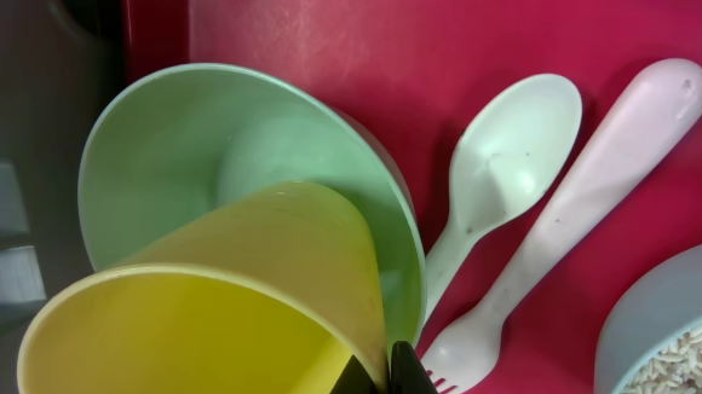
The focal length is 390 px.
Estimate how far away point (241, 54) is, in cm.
14.7
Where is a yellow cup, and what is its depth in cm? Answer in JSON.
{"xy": [200, 341], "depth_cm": 12.1}
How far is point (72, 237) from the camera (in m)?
0.15
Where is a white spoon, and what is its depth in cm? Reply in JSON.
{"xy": [515, 144], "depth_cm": 12.7}
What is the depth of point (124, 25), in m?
0.14
